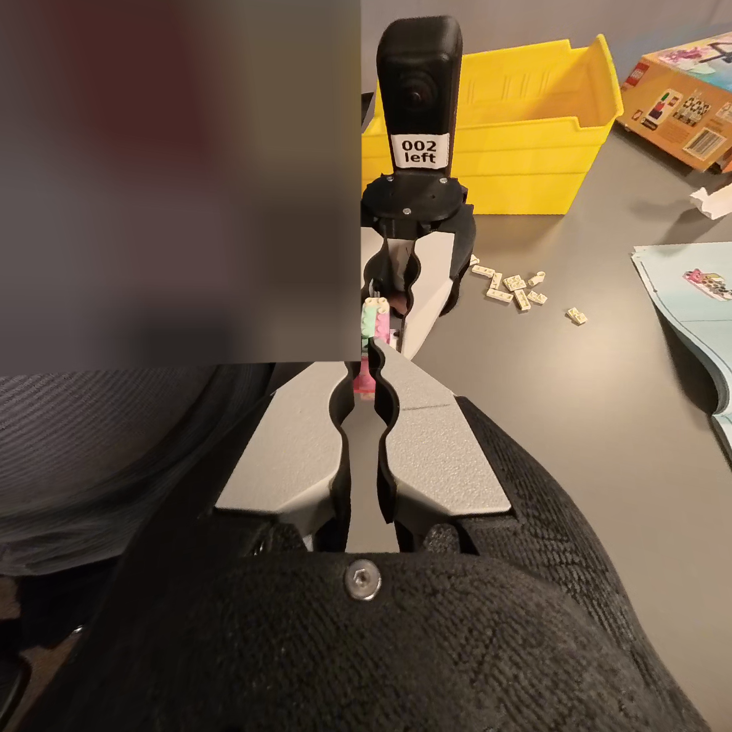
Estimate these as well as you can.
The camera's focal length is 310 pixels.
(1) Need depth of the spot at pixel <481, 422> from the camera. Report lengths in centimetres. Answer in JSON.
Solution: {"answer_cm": 8.6}
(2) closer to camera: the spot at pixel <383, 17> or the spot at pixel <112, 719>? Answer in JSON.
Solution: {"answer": "spot at pixel <112, 719>"}
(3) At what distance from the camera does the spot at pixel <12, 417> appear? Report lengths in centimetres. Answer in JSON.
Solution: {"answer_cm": 15.8}
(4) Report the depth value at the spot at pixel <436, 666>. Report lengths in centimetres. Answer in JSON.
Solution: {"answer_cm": 4.1}
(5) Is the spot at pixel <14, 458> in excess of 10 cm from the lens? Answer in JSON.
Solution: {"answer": true}
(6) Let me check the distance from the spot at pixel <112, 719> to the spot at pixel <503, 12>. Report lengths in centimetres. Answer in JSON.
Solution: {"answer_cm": 293.5}
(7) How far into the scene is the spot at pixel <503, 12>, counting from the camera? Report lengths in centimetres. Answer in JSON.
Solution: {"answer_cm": 183.5}
